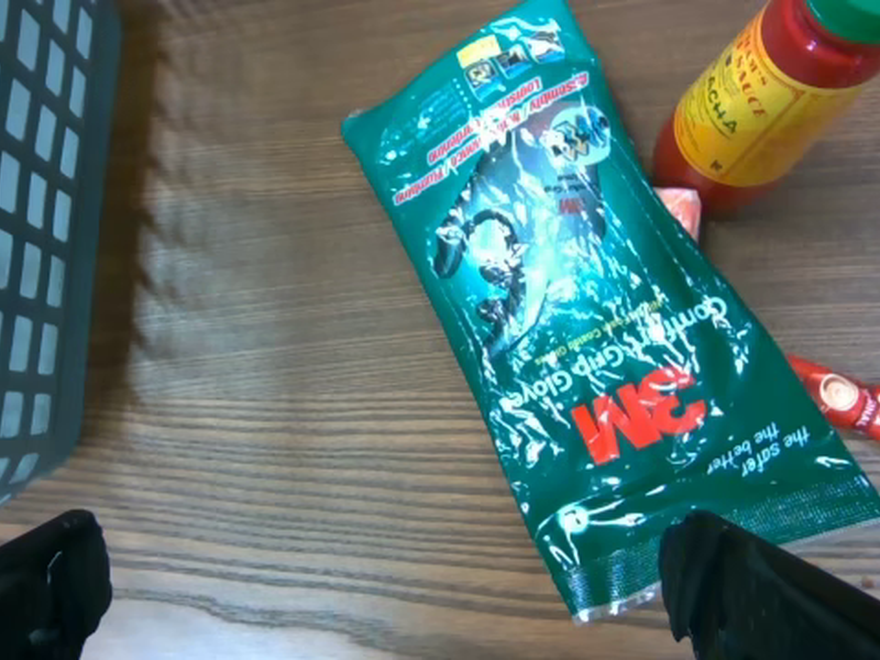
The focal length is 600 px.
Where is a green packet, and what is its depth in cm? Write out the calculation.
Pixel: (655, 420)
Edges: (478, 404), (705, 259)
Apparent size = sqrt((705 - 478)^2 + (404 - 259)^2) = 269 px
Real size: about 12.7 cm
Distance = focal length * real size / apparent size = 600 * 12.7 / 269 = 28.3 cm
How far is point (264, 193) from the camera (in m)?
0.36
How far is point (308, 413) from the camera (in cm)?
33.8
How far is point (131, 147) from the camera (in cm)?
38.0
